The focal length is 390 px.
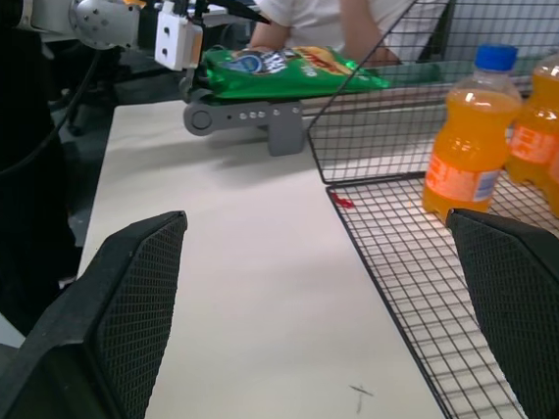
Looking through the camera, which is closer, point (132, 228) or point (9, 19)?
point (132, 228)

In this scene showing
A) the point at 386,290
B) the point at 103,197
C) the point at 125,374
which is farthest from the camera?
the point at 103,197

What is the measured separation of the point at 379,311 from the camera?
28.6 cm

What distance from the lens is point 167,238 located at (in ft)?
0.287

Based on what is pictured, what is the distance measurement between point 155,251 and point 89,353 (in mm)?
26

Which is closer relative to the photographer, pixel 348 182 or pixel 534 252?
pixel 534 252

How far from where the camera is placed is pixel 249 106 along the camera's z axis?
43.9 cm

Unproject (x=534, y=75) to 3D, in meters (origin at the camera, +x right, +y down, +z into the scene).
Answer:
(0.254, -0.133, 0.378)

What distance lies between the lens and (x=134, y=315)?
0.224 feet

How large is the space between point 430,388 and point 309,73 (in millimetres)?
343

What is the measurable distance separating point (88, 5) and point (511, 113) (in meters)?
0.397

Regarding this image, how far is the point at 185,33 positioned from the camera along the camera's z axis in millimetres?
371

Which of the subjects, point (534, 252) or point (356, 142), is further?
point (356, 142)

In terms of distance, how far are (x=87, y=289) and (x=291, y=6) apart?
3.154ft

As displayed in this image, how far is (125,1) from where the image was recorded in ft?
1.274

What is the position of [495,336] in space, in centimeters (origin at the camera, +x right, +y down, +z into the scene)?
(4.5, 2.7, 8.1)

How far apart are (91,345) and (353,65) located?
19.45 inches

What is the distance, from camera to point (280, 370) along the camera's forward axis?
0.249 metres

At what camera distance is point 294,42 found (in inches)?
37.11

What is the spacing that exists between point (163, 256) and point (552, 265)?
74 mm

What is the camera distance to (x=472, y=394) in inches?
9.23

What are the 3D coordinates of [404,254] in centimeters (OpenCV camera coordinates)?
(10.9, 3.9, 33.7)

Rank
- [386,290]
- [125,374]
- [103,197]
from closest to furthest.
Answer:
[125,374] → [386,290] → [103,197]
